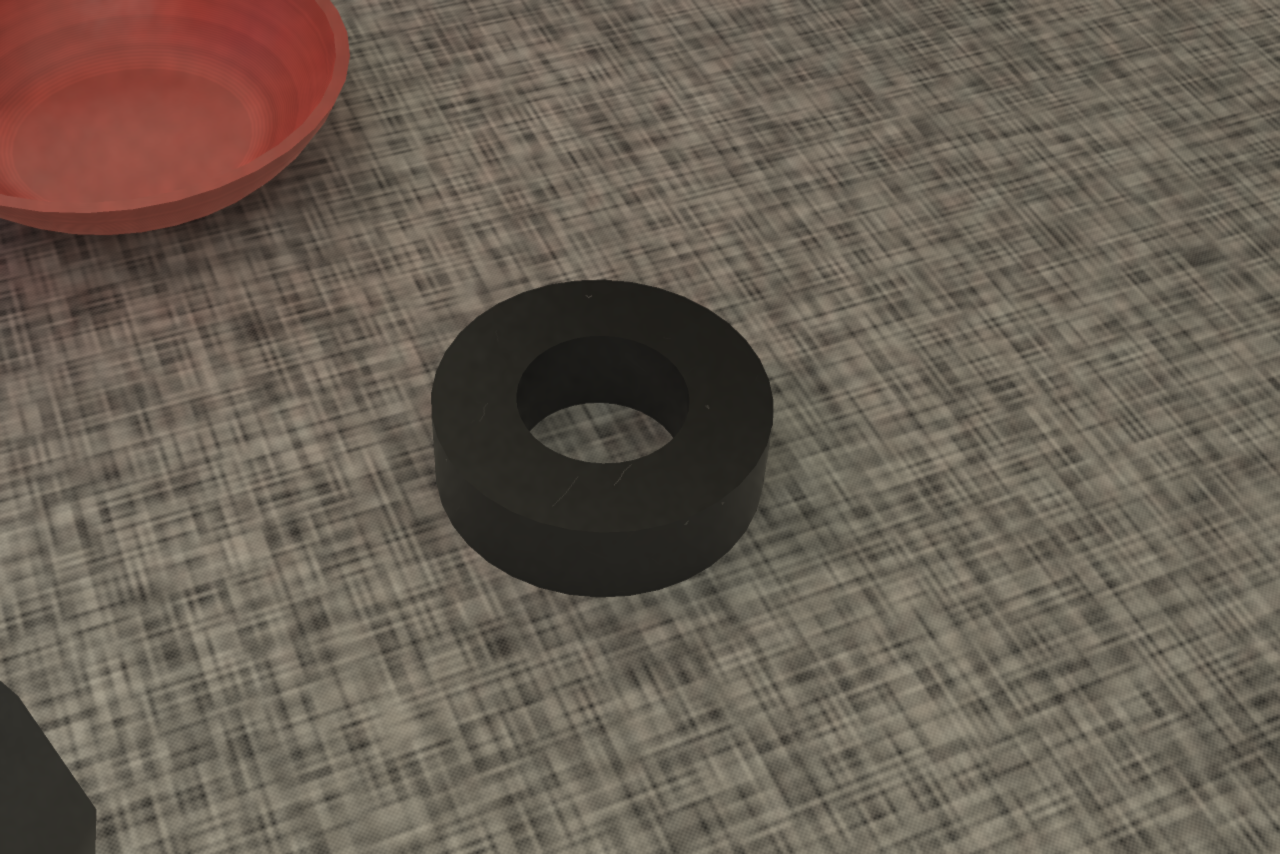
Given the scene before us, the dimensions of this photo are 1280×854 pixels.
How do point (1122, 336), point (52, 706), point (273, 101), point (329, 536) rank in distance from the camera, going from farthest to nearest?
point (273, 101) > point (1122, 336) > point (329, 536) > point (52, 706)

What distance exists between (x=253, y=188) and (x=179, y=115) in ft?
0.157

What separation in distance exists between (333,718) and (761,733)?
7.2cm

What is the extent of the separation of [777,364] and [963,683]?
0.267 feet

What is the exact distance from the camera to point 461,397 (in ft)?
0.996

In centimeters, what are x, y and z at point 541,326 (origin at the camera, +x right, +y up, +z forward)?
(-1.9, 1.9, 31.7)

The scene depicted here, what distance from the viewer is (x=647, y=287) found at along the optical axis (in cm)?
32.5

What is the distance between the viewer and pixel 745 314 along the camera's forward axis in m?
0.349

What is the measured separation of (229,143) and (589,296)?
0.339ft

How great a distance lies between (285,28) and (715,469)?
0.163 meters

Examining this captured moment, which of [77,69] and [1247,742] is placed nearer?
[1247,742]

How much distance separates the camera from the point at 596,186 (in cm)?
37.4

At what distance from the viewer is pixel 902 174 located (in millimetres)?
382

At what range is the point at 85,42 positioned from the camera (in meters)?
0.387

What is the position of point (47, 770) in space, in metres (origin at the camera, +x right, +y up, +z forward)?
(-0.052, -0.030, 0.147)

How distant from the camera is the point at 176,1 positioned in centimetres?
39.1

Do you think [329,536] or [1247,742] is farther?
[329,536]

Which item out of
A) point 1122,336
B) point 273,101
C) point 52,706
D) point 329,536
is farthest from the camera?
point 273,101

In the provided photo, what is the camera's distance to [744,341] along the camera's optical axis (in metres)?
0.317

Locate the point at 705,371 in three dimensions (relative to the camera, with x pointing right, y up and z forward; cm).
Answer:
(1.2, 1.0, 31.1)

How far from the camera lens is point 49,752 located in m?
0.147

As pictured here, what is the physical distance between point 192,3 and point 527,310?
134 millimetres
